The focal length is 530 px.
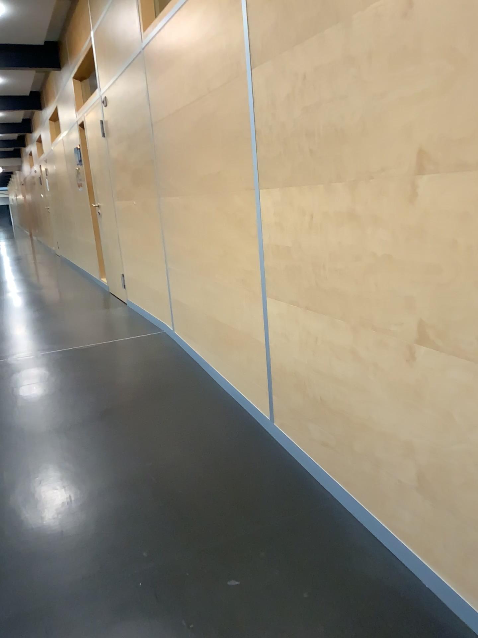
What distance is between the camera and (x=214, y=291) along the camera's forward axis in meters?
3.17

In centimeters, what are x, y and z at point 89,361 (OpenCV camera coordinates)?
(-106, 35, 379)

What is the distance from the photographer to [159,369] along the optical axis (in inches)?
141

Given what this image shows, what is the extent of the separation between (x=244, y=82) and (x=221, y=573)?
2026mm

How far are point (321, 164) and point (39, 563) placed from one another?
176 centimetres

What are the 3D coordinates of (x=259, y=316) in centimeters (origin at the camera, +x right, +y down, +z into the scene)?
(11, 2, 264)

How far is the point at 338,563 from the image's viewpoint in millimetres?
1830

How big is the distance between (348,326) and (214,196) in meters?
1.33

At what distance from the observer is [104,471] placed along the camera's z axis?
2.43 meters

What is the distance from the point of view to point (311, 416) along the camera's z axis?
2.31 meters

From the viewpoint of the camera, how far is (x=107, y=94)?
4887 millimetres

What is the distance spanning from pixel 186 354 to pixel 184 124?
157cm

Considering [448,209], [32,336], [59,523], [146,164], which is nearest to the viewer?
[448,209]

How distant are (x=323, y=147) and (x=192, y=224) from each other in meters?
1.58

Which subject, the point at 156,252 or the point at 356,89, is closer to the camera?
the point at 356,89

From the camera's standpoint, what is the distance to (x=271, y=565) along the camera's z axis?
1.83 meters

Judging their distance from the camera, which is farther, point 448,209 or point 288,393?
point 288,393

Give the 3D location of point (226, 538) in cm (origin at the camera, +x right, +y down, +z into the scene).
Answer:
(-4, 84, 198)

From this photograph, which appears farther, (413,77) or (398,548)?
(398,548)

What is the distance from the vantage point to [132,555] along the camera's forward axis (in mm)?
1902

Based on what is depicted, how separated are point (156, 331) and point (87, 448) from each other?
191 cm

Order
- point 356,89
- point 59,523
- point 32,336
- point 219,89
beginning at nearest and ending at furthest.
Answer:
1. point 356,89
2. point 59,523
3. point 219,89
4. point 32,336

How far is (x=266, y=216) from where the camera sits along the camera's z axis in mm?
2406
